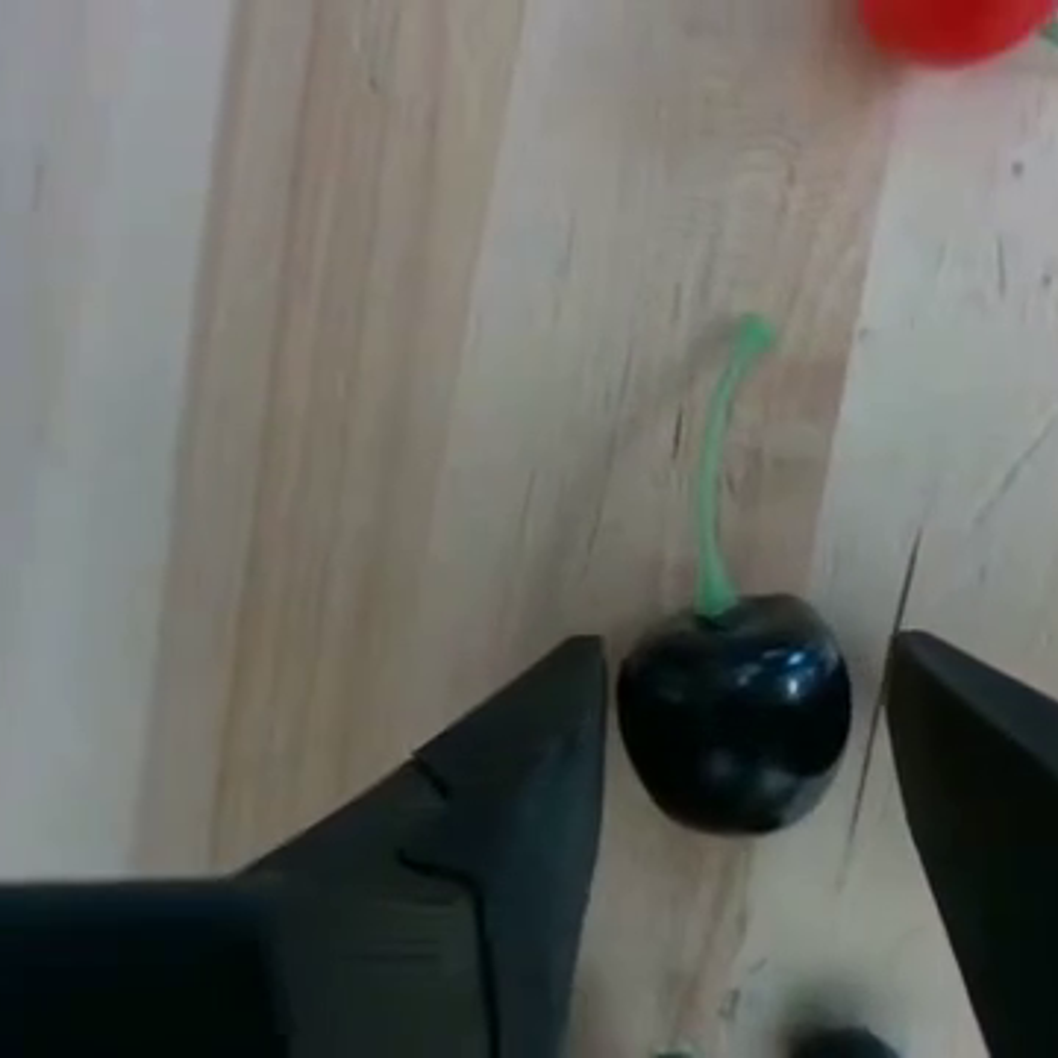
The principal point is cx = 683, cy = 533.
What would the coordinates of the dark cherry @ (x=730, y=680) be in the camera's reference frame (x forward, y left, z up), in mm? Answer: 94, -5, -15
